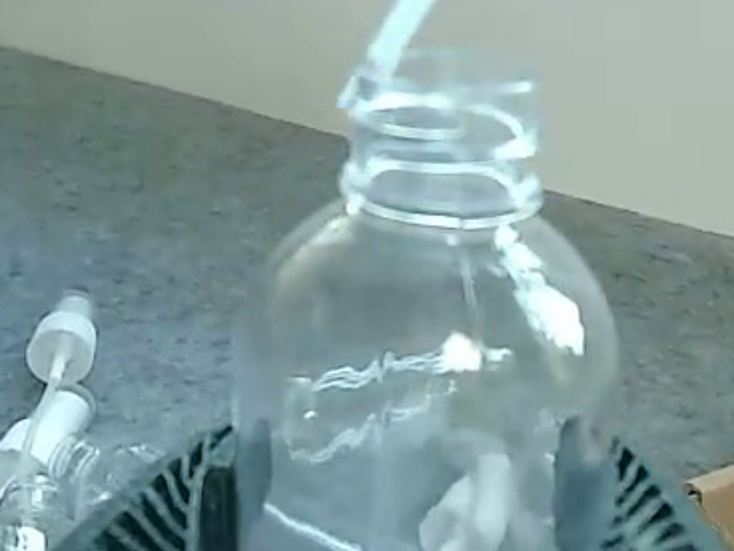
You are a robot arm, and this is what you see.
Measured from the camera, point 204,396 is 13.2 in away.
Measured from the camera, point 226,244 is 17.0 in away.
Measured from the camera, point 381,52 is 20.2 in away.
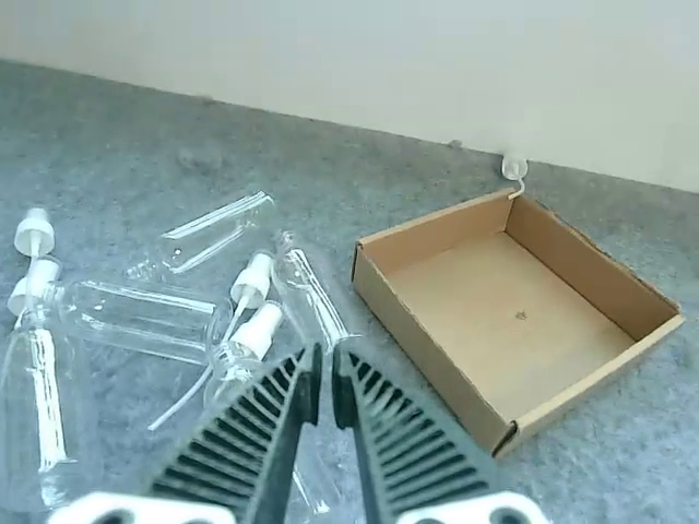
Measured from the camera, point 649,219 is 17.7 in away.
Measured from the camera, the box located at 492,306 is 14.1 in away.
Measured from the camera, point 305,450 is 10.7 in away.
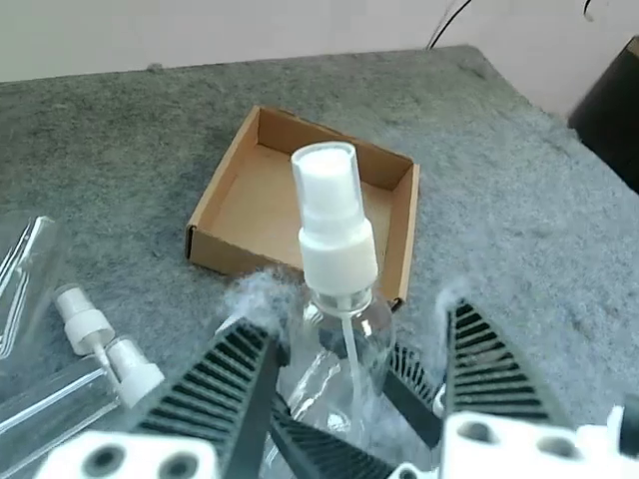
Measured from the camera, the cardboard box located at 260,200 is 15.0 in away.
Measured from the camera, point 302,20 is 19.7 in away.
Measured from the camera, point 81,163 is 14.2 in away.
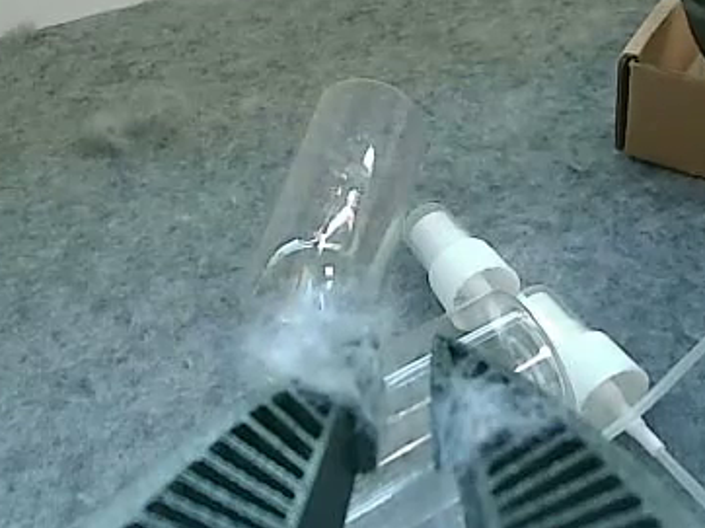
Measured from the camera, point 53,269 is 12.5 in away.
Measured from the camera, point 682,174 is 11.8 in away.
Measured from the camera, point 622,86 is 11.4 in away.
